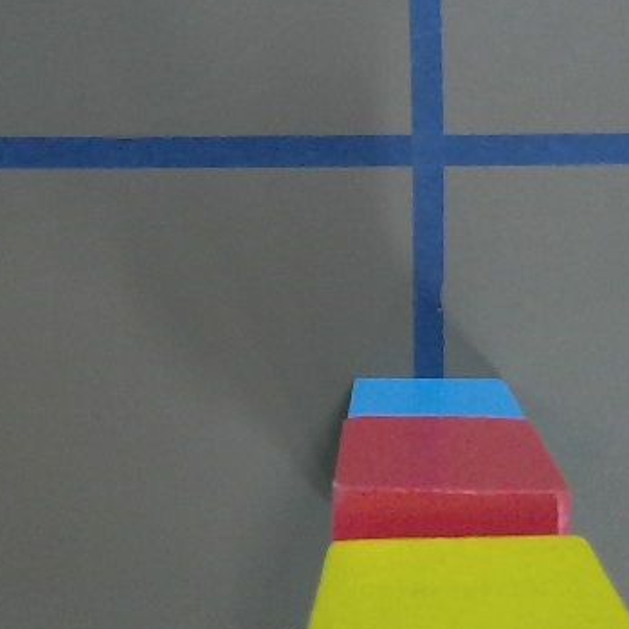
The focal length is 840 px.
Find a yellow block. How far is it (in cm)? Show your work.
Pixel: (419, 595)
Edge pixels: (318, 594), (617, 594)
Size in the image = 617 - 318 = 299 px
Physical size ≈ 5.2 cm
Depth = focal length · physical size / size in the image = 840 · 5.2 / 299 = 14.6 cm
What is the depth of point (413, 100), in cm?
26.3
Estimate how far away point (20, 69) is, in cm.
25.9
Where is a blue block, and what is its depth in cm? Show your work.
Pixel: (379, 397)
Edge pixels: (352, 398), (514, 398)
Size in the image = 514 - 352 = 162 px
Physical size ≈ 4.8 cm
Depth = focal length · physical size / size in the image = 840 · 4.8 / 162 = 24.9 cm
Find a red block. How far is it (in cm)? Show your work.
Pixel: (415, 474)
Edge pixels: (336, 479), (559, 473)
Size in the image = √((559 - 336)² + (479 - 473)²) = 223 px
Physical size ≈ 5.1 cm
Depth = focal length · physical size / size in the image = 840 · 5.1 / 223 = 19.2 cm
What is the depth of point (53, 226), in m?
0.26
